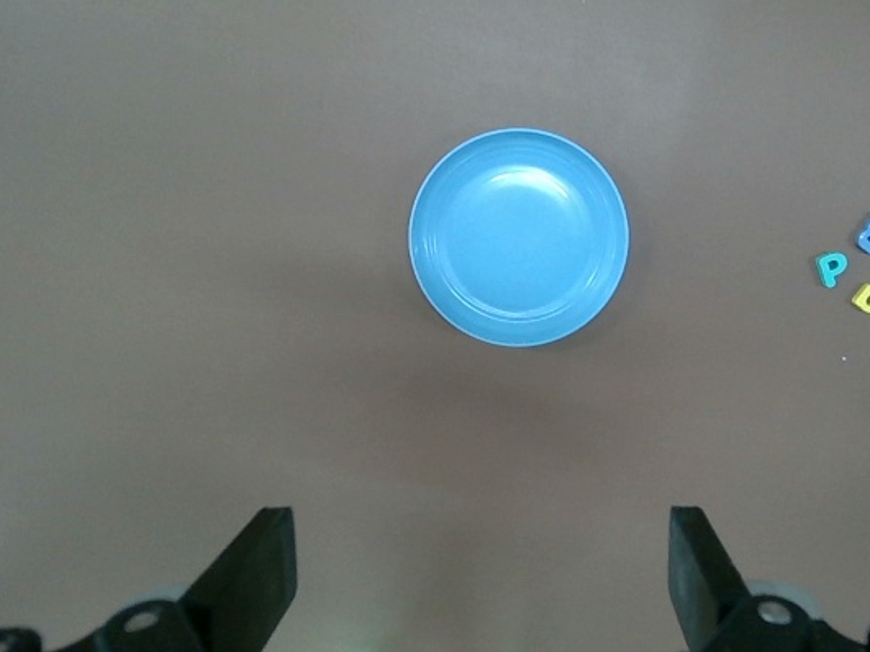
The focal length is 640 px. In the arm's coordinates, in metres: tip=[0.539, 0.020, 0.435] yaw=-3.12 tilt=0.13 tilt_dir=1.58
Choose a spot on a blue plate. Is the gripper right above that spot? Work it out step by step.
Blue plate: pixel (516, 220)
Going straight down, the gripper lands at: (513, 247)
Error right in the image ≈ 0.004 m
Error up in the image ≈ 0.025 m
Image right, in the arm's axes = (cos(yaw), sin(yaw)) = (cos(-3.12), sin(-3.12)) = (-1.000, -0.022)
Image up, in the arm's axes = (-sin(yaw), cos(yaw)) = (0.022, -1.000)
Move = error right * image right + error up * image up = 0.004 * (-1.000, -0.022) + 0.025 * (0.022, -1.000) = (-0.003, -0.025) m
Target = tip + move = (0.539, 0.020) + (-0.003, -0.025) = (0.536, -0.005) m
Distance to move = sqrt((-0.003)^2 + (-0.025)^2) = 0.025 m
Lined up (within 0.02 m)? 0.025 >= 0.02, so no
